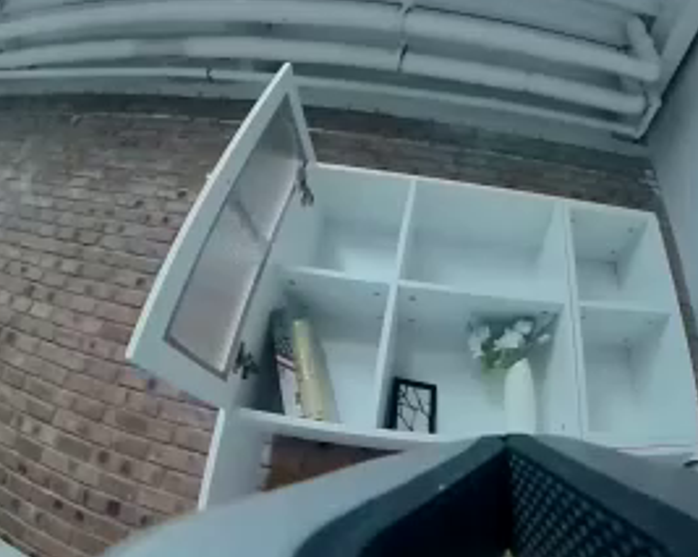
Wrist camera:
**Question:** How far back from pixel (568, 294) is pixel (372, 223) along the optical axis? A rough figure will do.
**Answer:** 39 centimetres

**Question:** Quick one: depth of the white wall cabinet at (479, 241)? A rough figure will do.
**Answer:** 114 centimetres

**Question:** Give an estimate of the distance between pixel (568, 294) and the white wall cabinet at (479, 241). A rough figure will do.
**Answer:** 38 centimetres

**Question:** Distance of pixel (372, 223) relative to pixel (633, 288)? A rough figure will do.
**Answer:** 81 centimetres

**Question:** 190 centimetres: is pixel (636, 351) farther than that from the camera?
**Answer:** no

